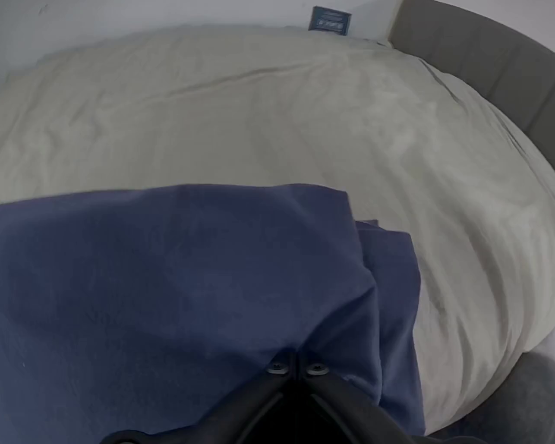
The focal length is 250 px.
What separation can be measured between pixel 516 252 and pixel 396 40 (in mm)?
1060

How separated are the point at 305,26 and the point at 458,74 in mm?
668

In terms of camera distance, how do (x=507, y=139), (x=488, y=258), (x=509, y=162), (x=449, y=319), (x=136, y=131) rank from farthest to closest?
1. (x=507, y=139)
2. (x=509, y=162)
3. (x=136, y=131)
4. (x=488, y=258)
5. (x=449, y=319)

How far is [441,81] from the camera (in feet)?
1.668

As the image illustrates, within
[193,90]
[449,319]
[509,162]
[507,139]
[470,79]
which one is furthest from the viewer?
[470,79]

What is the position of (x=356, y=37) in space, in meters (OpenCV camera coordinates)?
(0.339, -0.875, 0.908)

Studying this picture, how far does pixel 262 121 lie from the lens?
237mm

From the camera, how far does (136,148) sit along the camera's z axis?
192 mm

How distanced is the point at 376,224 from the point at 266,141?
0.393 ft

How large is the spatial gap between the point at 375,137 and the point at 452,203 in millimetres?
109

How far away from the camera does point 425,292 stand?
0.468 feet

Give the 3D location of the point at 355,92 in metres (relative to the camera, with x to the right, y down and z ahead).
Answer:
(0.108, -0.190, 0.316)

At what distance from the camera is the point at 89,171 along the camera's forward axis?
170 millimetres

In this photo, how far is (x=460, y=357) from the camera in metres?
0.117

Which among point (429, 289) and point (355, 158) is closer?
point (429, 289)

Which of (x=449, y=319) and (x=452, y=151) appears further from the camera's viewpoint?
(x=452, y=151)

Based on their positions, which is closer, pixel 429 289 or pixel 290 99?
pixel 429 289

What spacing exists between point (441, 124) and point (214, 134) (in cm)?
34.5

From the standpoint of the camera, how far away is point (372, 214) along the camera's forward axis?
7.04 inches

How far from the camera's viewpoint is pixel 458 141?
299mm

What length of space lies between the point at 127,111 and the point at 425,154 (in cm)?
34.2

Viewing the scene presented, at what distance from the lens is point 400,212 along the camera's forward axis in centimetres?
18.5

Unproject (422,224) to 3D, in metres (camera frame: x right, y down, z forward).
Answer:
(0.119, 0.000, 0.180)
